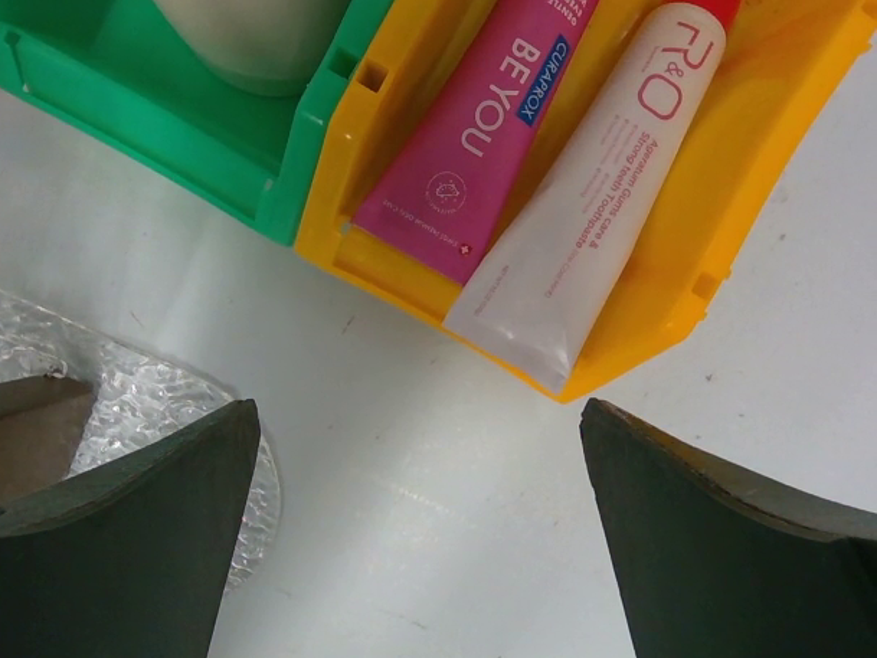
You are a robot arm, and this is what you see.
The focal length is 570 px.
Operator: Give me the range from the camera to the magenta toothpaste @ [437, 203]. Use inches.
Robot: 7.4 inches
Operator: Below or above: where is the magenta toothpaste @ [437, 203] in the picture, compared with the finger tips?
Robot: Above
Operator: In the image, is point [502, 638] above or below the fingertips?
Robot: Below
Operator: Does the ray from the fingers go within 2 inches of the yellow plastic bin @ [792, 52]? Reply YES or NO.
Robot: NO
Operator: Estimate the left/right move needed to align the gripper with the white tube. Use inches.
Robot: Right: 1.4 inches
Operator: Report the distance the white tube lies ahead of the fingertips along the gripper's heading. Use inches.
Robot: 1.9 inches
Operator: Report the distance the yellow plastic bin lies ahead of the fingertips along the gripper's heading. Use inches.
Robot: 3.8 inches
